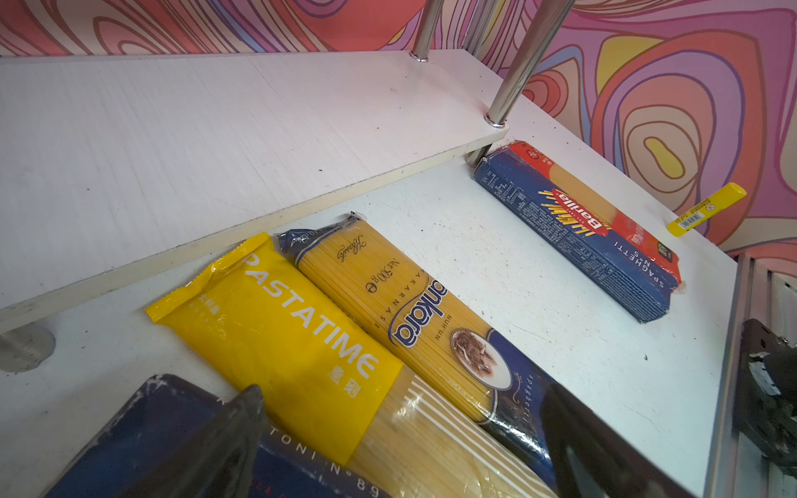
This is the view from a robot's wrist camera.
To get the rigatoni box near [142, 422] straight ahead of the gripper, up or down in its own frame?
down
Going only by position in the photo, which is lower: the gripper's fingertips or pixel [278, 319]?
the gripper's fingertips
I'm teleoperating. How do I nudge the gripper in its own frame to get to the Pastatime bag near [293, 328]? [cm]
left by 7.2 centimeters, down by 4.7 centimeters, forward by 8.6 centimeters
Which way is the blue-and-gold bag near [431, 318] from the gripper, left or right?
right
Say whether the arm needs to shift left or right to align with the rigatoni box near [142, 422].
left
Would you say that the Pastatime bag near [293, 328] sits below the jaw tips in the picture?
no
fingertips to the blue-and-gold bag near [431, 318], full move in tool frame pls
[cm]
right by 2.7 centimeters, down by 6.7 centimeters, forward by 11.8 centimeters
